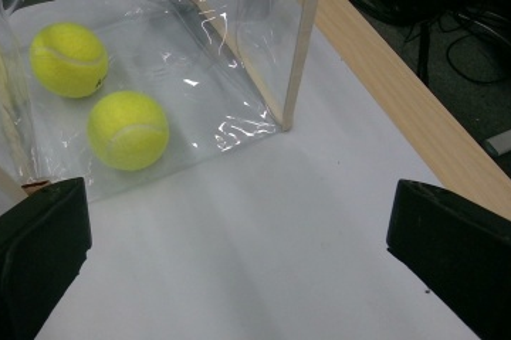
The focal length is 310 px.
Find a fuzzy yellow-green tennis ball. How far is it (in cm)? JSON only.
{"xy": [67, 51], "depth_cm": 26.4}
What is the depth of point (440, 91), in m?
1.223
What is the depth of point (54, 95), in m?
0.312
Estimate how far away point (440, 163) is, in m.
0.336
